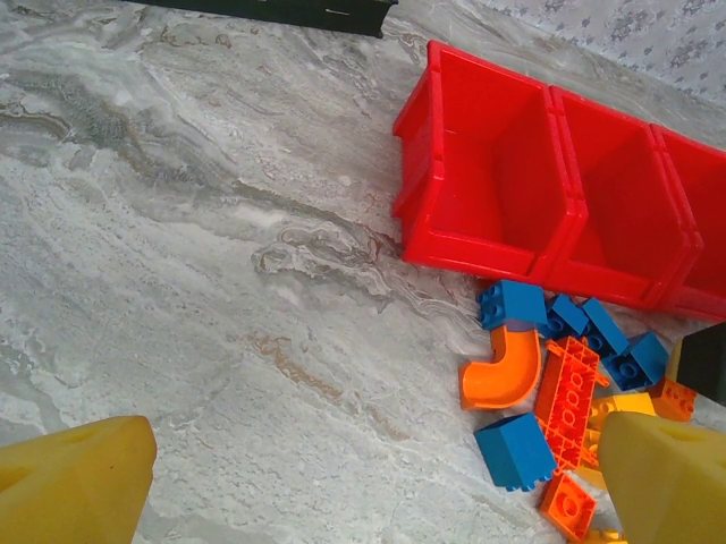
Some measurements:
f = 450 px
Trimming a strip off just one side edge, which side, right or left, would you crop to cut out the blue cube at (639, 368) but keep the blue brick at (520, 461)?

right

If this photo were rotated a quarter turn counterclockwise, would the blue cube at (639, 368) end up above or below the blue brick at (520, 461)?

above

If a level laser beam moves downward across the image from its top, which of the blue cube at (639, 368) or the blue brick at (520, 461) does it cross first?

the blue cube

